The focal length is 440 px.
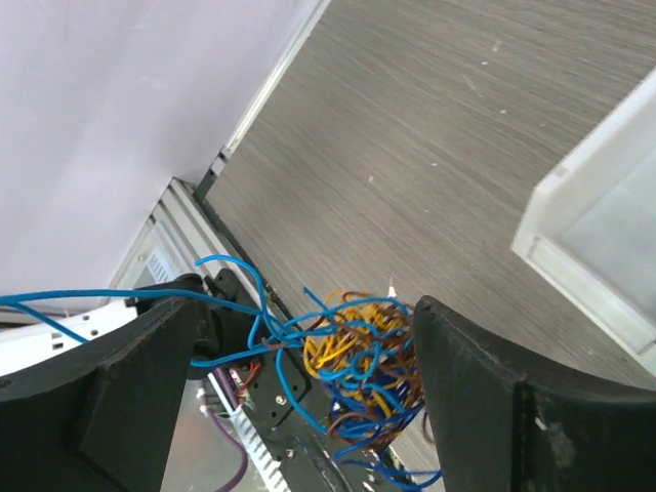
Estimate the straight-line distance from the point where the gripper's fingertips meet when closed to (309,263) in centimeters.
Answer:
34.0

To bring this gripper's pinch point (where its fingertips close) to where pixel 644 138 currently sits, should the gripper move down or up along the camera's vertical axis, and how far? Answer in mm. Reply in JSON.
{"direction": "up", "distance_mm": 93}

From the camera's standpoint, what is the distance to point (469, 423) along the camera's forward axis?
0.10 m

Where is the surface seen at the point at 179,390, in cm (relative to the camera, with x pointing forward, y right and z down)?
(13.1, -4.5, 4.4)

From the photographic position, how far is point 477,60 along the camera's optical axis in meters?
0.42

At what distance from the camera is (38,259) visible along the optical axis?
0.64 m

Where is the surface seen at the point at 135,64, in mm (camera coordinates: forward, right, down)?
(557, -246, -233)

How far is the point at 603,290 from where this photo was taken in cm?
28.6

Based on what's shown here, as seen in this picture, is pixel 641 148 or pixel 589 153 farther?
pixel 641 148

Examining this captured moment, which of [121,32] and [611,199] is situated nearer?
[611,199]

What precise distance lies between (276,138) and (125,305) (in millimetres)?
282

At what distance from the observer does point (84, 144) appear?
57.8 centimetres

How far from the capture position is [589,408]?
5.7 centimetres

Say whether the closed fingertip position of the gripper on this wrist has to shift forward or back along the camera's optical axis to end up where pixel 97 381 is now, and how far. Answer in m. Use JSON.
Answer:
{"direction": "back", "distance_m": 0.068}

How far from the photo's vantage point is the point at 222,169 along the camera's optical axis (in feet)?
2.03

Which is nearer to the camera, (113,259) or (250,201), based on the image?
(250,201)

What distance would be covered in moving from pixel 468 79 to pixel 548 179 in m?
0.18

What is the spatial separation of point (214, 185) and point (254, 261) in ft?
0.49

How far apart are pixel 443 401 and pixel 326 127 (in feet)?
1.43

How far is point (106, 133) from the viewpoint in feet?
1.93

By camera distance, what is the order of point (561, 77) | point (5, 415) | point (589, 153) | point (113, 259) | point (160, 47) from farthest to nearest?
point (113, 259), point (160, 47), point (561, 77), point (589, 153), point (5, 415)

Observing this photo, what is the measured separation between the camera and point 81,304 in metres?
0.72

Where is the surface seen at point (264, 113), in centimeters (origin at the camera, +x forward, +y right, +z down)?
(58.7, -8.4, -17.6)

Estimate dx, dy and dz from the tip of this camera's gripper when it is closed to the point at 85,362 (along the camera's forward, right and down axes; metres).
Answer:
(-0.064, -0.039, 0.003)

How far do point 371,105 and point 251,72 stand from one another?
258 mm

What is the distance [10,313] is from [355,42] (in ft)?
2.01

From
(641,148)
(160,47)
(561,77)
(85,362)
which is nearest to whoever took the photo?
(85,362)
